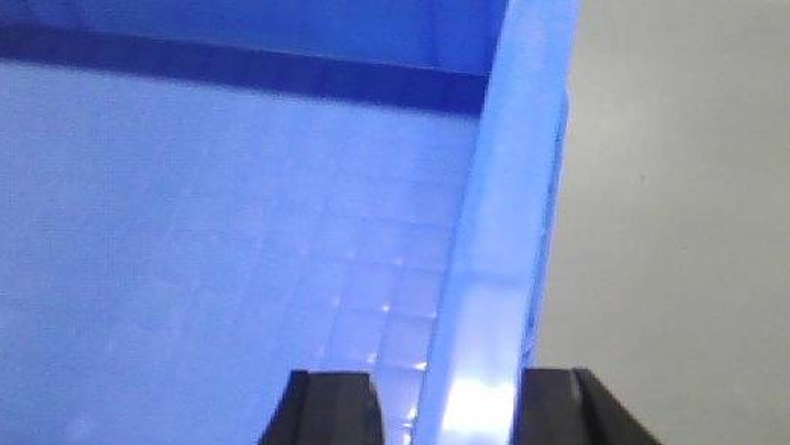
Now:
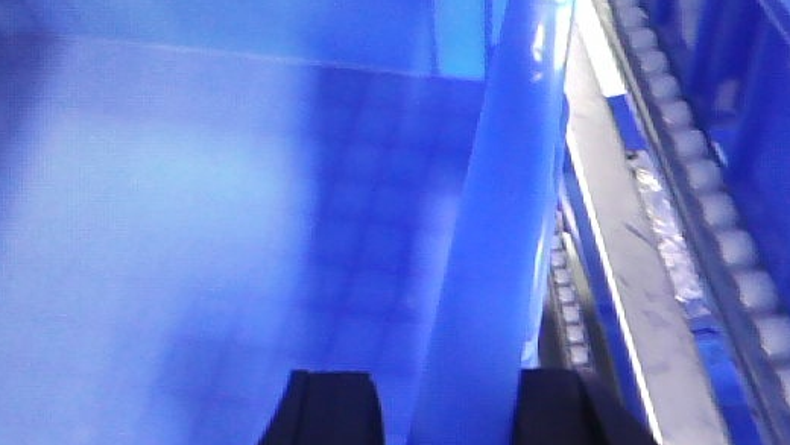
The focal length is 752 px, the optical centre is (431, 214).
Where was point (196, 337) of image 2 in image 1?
[12, 149]
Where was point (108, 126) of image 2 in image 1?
out of view
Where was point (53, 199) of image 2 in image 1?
out of view
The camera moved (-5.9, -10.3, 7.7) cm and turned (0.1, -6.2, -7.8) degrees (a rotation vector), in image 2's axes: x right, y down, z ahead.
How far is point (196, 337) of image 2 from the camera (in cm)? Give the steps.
Match in image 1: (12, 149)
Lens distortion: small
With the camera's turn undone = (12, 149) rotated by (-0.1, 6.2, 7.8) degrees = (124, 106)
Shift in y = 106 - 337 = -231 px
Pixels from centre = 106 - 214 = -108 px
Depth = (focal length · move down - pixels from centre · move ahead) / shift = (752 · (-10.3) - (-108) · 7.7) / (-231) = (-7745.6 - (-831.6)) / (-231) = -6914 / (-231) = 29.9 cm
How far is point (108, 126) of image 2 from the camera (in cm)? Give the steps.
Match in image 1: out of view, so can't triangulate
Depth by eye ≈ 36.2 cm
